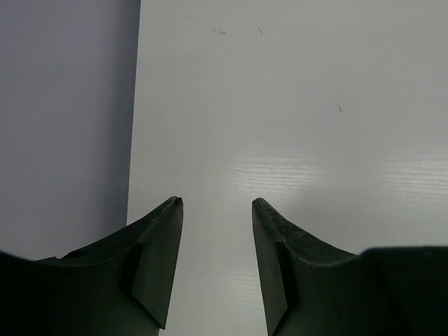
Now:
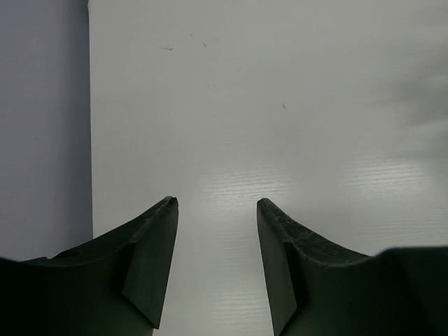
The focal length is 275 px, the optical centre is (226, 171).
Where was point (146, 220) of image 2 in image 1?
on the gripper
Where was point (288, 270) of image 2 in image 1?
on the gripper
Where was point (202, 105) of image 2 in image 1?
[250, 98]
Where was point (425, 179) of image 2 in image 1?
out of view
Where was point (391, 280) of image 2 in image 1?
on the gripper
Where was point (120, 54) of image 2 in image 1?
[169, 34]
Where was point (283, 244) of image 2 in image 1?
on the gripper
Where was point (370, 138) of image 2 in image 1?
[436, 157]
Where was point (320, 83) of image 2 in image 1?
[387, 88]
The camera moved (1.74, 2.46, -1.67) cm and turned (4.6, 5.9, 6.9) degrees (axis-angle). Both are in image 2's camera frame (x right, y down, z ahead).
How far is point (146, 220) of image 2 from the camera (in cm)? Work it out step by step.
Match in image 1: it moves with the camera, so can't triangulate
Depth ≈ 10.7 cm
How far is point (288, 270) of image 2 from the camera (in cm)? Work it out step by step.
Match in image 1: it moves with the camera, so can't triangulate
Depth ≈ 8.0 cm
